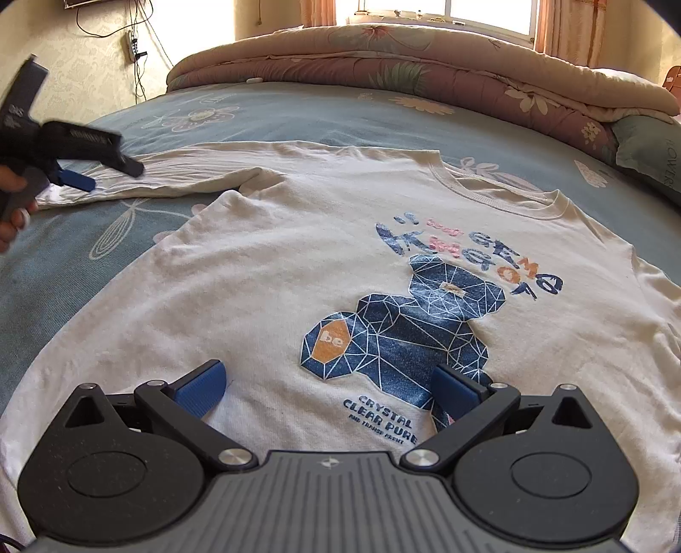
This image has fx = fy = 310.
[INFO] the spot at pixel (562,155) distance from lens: 452 millimetres
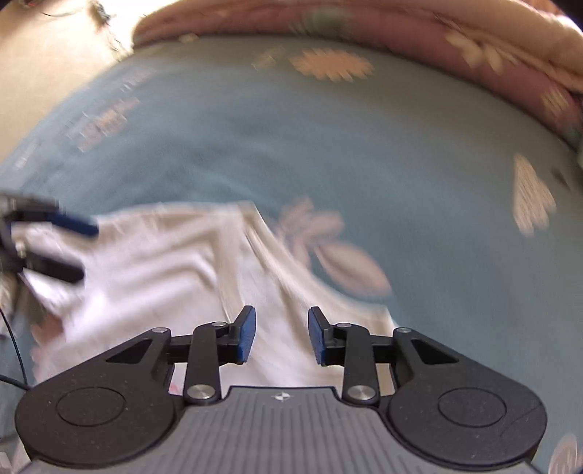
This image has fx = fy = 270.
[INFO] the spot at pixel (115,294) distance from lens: 233 millimetres
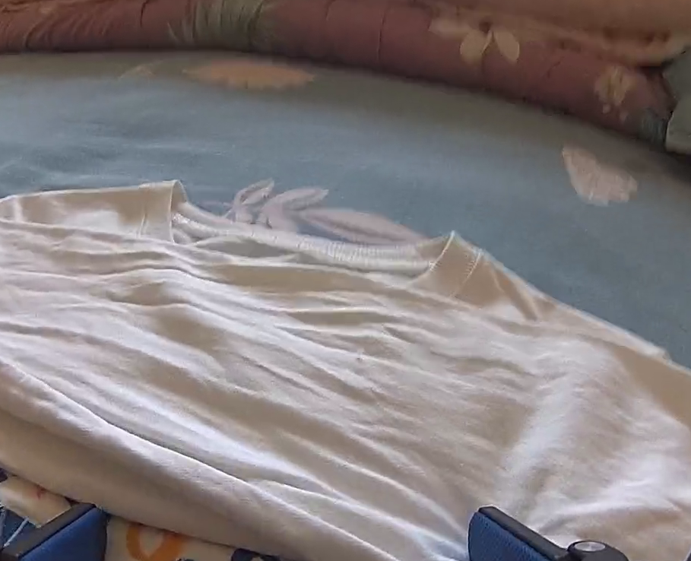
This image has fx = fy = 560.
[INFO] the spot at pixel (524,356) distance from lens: 202 millimetres
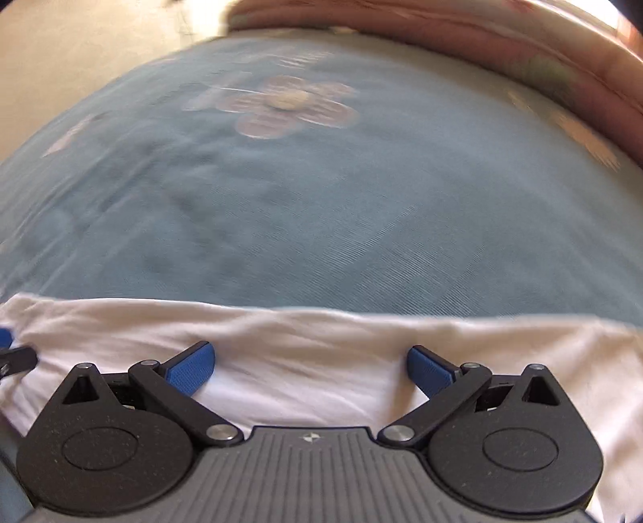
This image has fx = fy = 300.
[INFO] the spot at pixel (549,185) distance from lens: 208 millimetres
